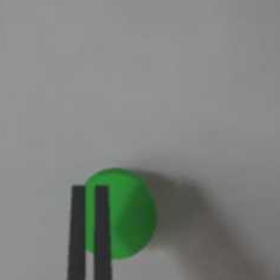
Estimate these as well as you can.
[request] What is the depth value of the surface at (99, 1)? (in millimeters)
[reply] Approximately 150 millimeters.
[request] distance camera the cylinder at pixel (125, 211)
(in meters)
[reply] Approximately 0.132 meters.
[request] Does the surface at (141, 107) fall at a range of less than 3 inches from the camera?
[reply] No.
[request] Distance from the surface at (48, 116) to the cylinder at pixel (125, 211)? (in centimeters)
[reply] Approximately 4.0 centimeters.
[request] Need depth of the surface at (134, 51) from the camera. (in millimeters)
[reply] Approximately 151 millimeters.
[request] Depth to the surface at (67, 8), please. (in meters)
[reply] Approximately 0.150 meters.
